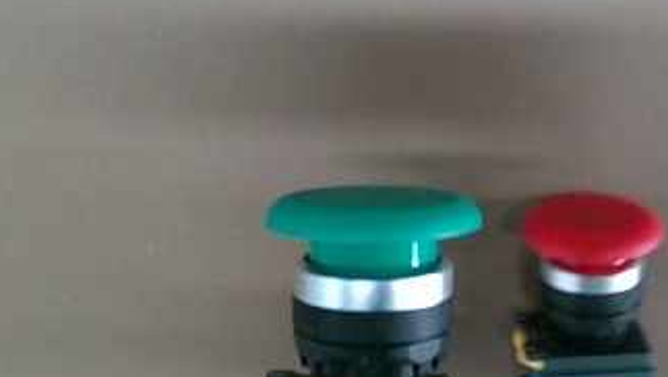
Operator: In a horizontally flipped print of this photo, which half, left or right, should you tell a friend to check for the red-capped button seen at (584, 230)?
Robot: left
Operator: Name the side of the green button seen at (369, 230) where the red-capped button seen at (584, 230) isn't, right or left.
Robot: left
